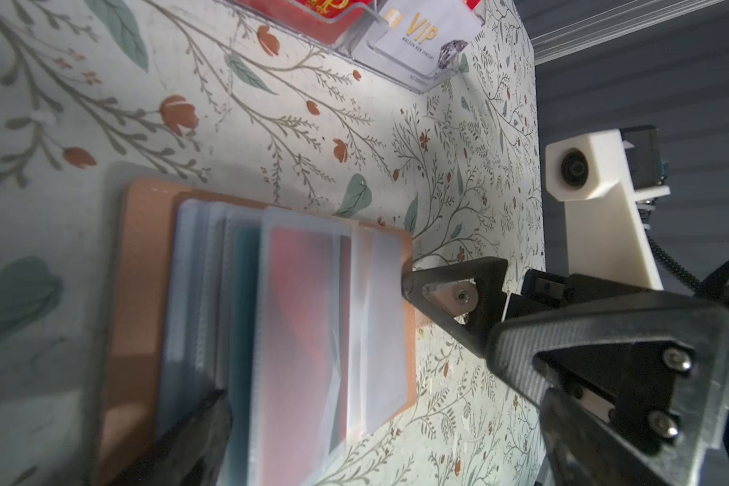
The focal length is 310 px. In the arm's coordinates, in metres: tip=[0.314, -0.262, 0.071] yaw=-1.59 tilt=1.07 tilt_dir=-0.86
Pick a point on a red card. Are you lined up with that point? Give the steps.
Red card: pixel (298, 326)
Going straight down, the gripper lands at: (302, 386)
Gap right in the image ≈ -0.002 m
Gap up in the image ≈ 0.020 m
Image right, in the arm's axes = (cos(yaw), sin(yaw)) = (cos(-1.59), sin(-1.59)) = (-0.019, -1.000)
Image up, in the arm's axes = (-sin(yaw), cos(yaw)) = (1.000, -0.019)
Move = gap right × image right + gap up × image up = -0.002 × (-0.019, -1.000) + 0.020 × (1.000, -0.019) = (0.020, 0.002) m
New position = tip + move = (0.314, -0.262) + (0.020, 0.002) = (0.334, -0.260) m
Distance to move = √(0.020² + 0.002²) = 0.02010 m
Lined up (within 0.02 m)? 0.02010 ≥ 0.02, so no
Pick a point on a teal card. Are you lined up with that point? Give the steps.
Teal card: pixel (244, 335)
Going straight down, the gripper lands at: (302, 386)
Gap right in the image ≈ -0.022 m
Gap up in the image ≈ 0.020 m
Image right, in the arm's axes = (cos(yaw), sin(yaw)) = (cos(-1.59), sin(-1.59)) = (-0.019, -1.000)
Image up, in the arm's axes = (-sin(yaw), cos(yaw)) = (1.000, -0.019)
Move = gap right × image right + gap up × image up = -0.022 × (-0.019, -1.000) + 0.020 × (1.000, -0.019) = (0.020, 0.022) m
New position = tip + move = (0.314, -0.262) + (0.020, 0.022) = (0.334, -0.240) m
Distance to move = √(0.020² + 0.022²) = 0.030 m
Lined up (within 0.02 m)? 0.030 ≥ 0.02, so no
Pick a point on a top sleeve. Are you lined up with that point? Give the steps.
Top sleeve: pixel (376, 326)
Going straight down, the gripper lands at: (302, 386)
Gap right in the image ≈ 0.058 m
Gap up in the image ≈ 0.013 m
Image right, in the arm's axes = (cos(yaw), sin(yaw)) = (cos(-1.59), sin(-1.59)) = (-0.019, -1.000)
Image up, in the arm's axes = (-sin(yaw), cos(yaw)) = (1.000, -0.019)
Move = gap right × image right + gap up × image up = 0.058 × (-0.019, -1.000) + 0.013 × (1.000, -0.019) = (0.012, -0.058) m
New position = tip + move = (0.314, -0.262) + (0.012, -0.058) = (0.326, -0.320) m
Distance to move = √(0.012² + (-0.058)²) = 0.059 m
Lined up (within 0.02 m)? 0.059 ≥ 0.02, so no
